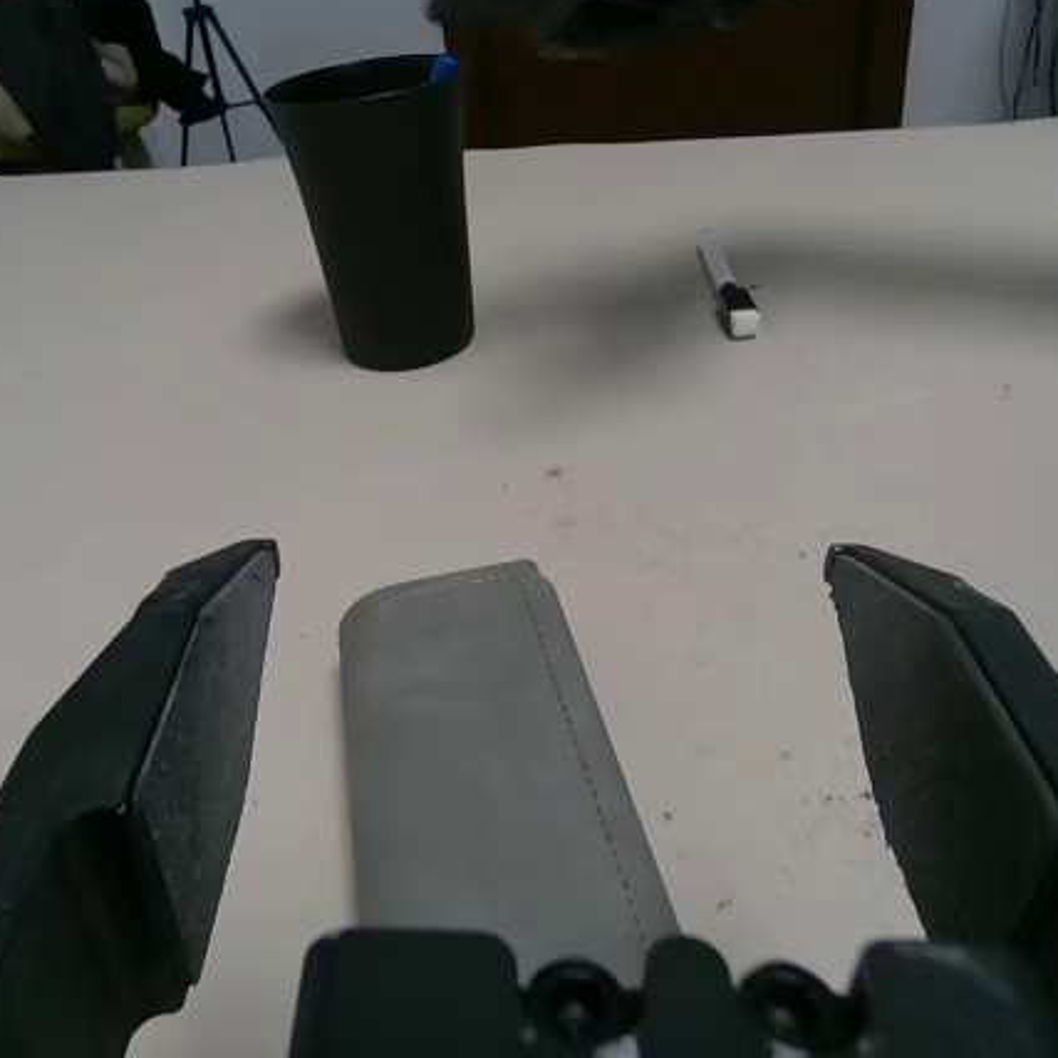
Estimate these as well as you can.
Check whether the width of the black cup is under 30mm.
Nope
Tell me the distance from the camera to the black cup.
354mm
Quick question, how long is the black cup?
131mm
